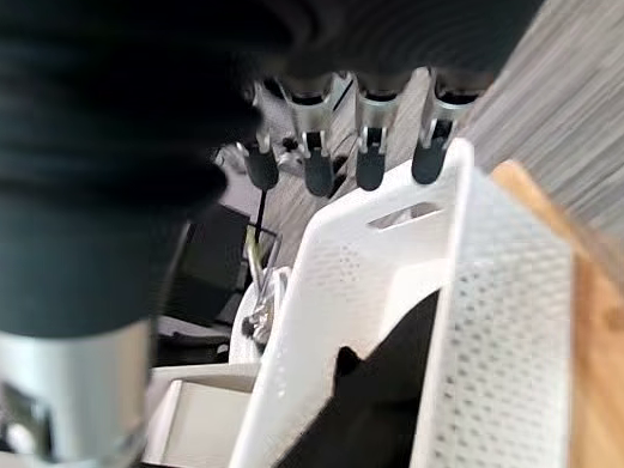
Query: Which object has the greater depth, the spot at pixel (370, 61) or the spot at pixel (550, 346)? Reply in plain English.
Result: Of the pair the spot at pixel (370, 61) and the spot at pixel (550, 346), the one farther out is the spot at pixel (550, 346).
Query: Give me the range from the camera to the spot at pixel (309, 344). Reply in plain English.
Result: From where the picture was taken, the spot at pixel (309, 344) is about 14.6 in away.
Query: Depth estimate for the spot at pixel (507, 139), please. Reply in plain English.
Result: The distance between the lens and the spot at pixel (507, 139) is 41.0 in.
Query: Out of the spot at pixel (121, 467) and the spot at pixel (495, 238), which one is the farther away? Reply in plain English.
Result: As for the spot at pixel (121, 467) and the spot at pixel (495, 238), the farther away is the spot at pixel (495, 238).
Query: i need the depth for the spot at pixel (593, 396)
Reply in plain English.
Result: The spot at pixel (593, 396) sits 9.8 in from the camera.
